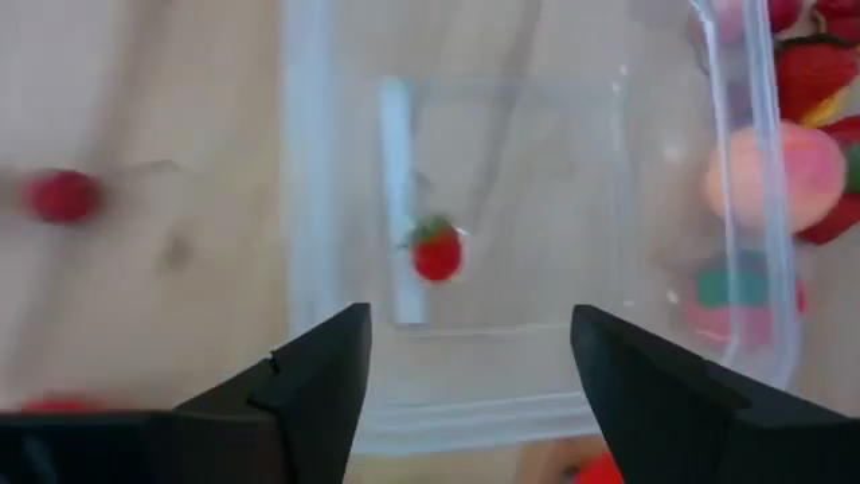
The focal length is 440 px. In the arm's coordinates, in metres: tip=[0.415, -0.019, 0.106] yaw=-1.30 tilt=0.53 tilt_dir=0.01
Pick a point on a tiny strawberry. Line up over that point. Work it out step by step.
Tiny strawberry: pixel (436, 253)
Going straight down, the gripper lands at: (426, 319)
Error right in the image ~ 0.001 m
Error up in the image ~ 0.028 m
Image right, in the arm's axes = (cos(yaw), sin(yaw)) = (cos(-1.30), sin(-1.30)) = (0.267, -0.964)
Image up, in the arm's axes = (-sin(yaw), cos(yaw)) = (0.964, 0.267)
Move = error right * image right + error up * image up = 0.001 * (0.267, -0.964) + 0.028 * (0.964, 0.267) = (0.027, 0.007) m
Goal = tip + move = (0.415, -0.019) + (0.027, 0.007) = (0.442, -0.012) m
Length of the move = sqrt(0.027**2 + 0.007**2) = 0.028 m
Lined up already (within 0.02 m)? 0.028 >= 0.02, so no
